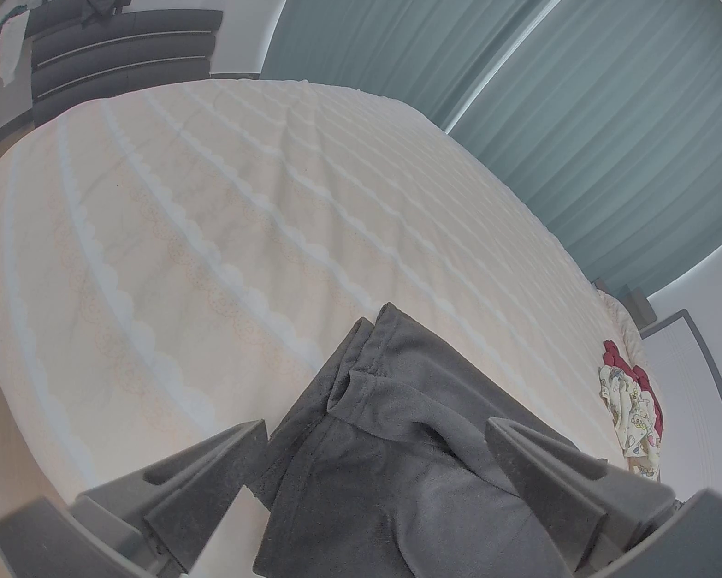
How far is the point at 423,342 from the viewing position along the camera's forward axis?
211 mm

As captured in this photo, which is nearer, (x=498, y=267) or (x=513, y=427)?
(x=513, y=427)

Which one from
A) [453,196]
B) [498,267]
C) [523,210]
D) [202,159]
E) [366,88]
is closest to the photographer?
[202,159]

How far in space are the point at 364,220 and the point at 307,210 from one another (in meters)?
0.071

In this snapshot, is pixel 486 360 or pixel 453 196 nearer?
pixel 486 360

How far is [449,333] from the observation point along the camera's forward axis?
24.5 centimetres

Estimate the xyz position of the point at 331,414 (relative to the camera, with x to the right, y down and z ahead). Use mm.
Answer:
(-20, 82, 144)

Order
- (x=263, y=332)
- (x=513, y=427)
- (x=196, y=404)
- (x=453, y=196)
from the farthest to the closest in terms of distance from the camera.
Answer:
1. (x=453, y=196)
2. (x=263, y=332)
3. (x=196, y=404)
4. (x=513, y=427)

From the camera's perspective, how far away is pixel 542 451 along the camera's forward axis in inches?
2.11

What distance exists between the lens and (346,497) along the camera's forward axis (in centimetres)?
11.4

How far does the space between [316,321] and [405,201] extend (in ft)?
0.864

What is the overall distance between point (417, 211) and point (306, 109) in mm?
332

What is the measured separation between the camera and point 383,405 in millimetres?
159

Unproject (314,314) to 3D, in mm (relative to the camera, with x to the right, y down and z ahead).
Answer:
(-37, 20, 187)

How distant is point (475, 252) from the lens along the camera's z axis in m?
0.384

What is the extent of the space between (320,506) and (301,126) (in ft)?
1.618

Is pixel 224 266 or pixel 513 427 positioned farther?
pixel 224 266

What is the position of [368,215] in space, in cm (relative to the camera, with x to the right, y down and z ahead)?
(0.9, -9.2, 29.5)

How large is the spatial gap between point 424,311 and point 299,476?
0.620ft

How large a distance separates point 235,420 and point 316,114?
53.7cm

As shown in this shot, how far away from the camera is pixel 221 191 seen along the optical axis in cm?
21.5

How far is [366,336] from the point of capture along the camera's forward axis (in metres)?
0.191

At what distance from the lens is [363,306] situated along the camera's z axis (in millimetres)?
213
